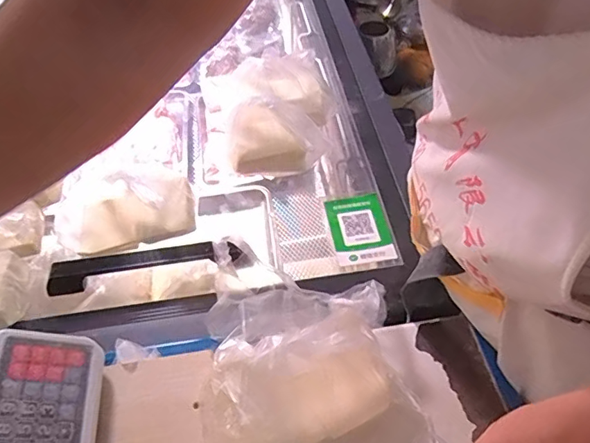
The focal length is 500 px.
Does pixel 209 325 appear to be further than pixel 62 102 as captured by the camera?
Yes

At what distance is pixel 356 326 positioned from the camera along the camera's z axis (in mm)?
487

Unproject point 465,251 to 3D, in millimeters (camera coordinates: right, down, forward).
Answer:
(132, 23, 385)

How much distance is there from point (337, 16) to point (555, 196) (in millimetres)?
925

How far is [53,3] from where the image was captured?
10.95 inches

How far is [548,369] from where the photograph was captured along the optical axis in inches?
17.33

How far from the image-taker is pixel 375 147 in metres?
0.849

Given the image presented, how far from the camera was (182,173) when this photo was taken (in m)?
1.271

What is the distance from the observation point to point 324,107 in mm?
851

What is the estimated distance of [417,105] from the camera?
139.4cm

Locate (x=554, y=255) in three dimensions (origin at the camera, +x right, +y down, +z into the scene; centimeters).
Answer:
(14.3, 1.9, 27.4)

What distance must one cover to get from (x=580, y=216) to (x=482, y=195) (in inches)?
3.72

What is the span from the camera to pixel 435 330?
558 mm

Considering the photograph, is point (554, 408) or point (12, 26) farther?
point (554, 408)

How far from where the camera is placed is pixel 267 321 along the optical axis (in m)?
0.509

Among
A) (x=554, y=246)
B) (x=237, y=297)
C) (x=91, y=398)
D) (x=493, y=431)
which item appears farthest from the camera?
(x=237, y=297)

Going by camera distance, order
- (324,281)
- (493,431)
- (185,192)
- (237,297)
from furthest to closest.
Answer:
1. (185,192)
2. (324,281)
3. (237,297)
4. (493,431)

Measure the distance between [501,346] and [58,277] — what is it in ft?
1.727

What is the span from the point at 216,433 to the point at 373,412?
0.469ft

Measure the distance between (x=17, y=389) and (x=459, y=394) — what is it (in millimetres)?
415

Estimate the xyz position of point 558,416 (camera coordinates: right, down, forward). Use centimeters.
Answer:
(17.1, 12.6, 32.1)

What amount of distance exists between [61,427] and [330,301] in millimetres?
281

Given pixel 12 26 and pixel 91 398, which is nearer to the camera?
pixel 12 26
